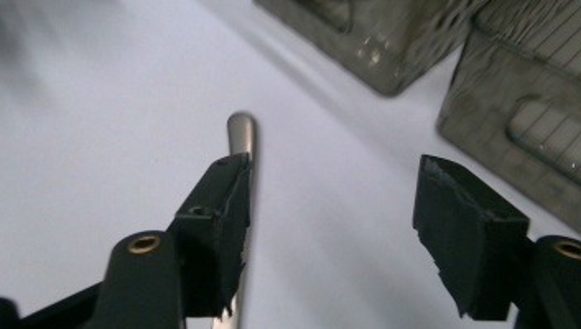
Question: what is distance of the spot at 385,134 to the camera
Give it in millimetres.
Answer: 206 mm

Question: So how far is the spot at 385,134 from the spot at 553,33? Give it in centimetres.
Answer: 13.9 cm

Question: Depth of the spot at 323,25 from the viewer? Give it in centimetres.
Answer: 21.9 cm

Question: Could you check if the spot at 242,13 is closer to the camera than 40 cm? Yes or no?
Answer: yes

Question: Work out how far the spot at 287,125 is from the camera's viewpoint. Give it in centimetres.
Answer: 21.8 cm

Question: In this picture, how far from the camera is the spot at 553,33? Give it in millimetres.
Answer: 228 mm

